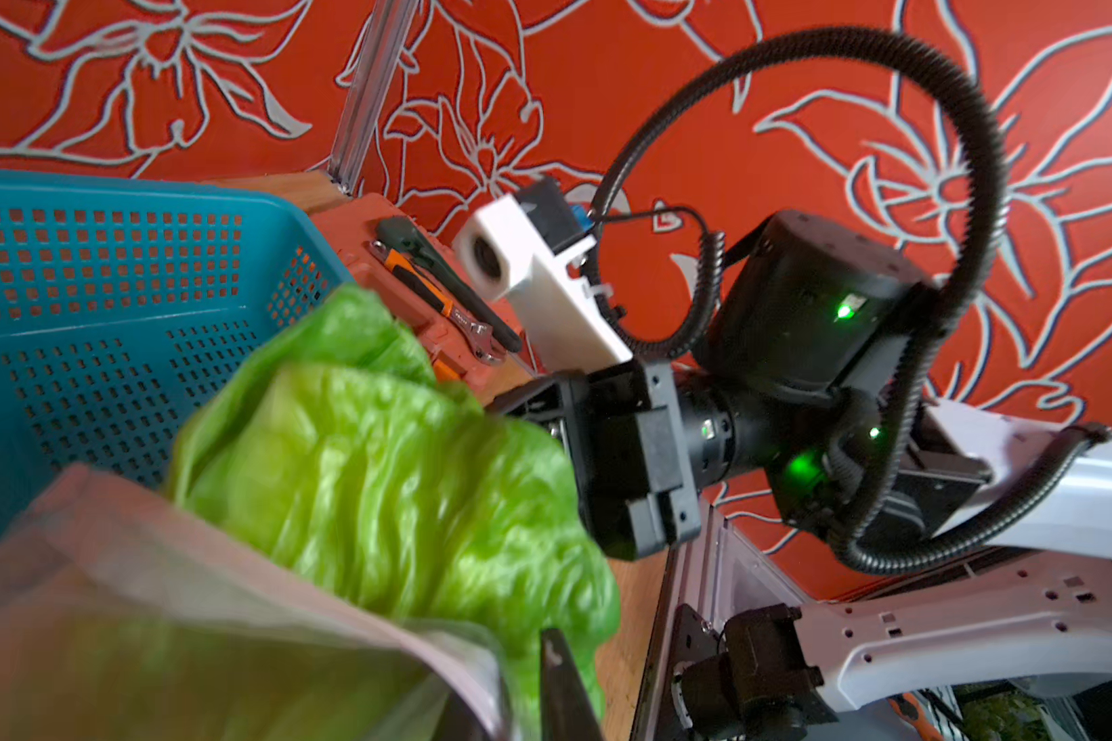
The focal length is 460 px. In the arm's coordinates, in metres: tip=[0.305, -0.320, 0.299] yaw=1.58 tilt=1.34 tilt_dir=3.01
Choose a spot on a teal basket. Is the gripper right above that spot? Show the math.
Teal basket: pixel (63, 306)
Spot straight below the gripper: (496, 664)
Gap right in the picture ~ -0.254 m
Gap up in the picture ~ 0.264 m
Picture right, in the arm's axes = (cos(yaw), sin(yaw)) = (cos(1.58), sin(1.58)) = (-0.009, 1.000)
Picture up, in the arm's axes = (-sin(yaw), cos(yaw)) = (-1.000, -0.009)
Move = gap right * picture right + gap up * picture up = -0.254 * (-0.009, 1.000) + 0.264 * (-1.000, -0.009) = (-0.262, -0.256) m
New position = tip + move = (0.305, -0.320) + (-0.262, -0.256) = (0.043, -0.576) m
Distance to move = sqrt((-0.262)**2 + (-0.256)**2) = 0.366 m
Lined up (within 0.02 m)? 0.366 >= 0.02, so no
